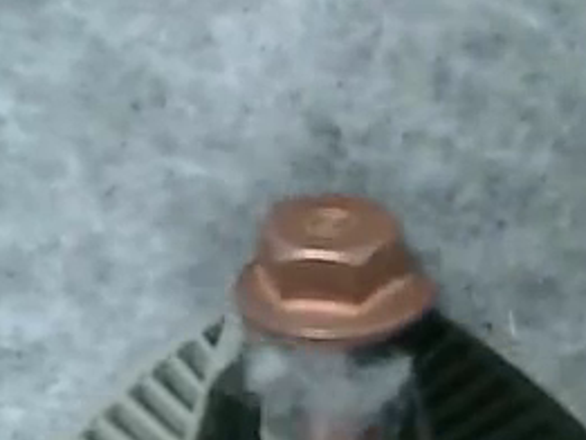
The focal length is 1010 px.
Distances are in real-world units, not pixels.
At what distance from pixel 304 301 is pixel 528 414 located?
0.025m

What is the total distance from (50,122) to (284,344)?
0.112ft

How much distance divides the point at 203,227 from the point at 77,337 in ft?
0.065

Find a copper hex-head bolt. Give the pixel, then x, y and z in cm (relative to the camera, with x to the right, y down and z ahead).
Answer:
(335, 275), at (0.4, 0.5, 10.0)

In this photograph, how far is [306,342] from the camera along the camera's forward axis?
0.102m

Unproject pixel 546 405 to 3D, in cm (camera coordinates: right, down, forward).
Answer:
(2.6, 1.9, 10.1)

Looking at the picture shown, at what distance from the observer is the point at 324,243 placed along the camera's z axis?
3.97 inches

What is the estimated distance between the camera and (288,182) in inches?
4.37

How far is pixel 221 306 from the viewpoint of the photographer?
116 mm

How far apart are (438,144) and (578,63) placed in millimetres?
17

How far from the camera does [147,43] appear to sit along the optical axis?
10.6 cm

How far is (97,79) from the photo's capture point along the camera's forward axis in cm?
10.7

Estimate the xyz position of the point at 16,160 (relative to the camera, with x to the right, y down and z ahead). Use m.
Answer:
(-0.029, -0.006, 0.111)

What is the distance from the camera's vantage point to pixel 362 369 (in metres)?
0.107

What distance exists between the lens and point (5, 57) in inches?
4.20
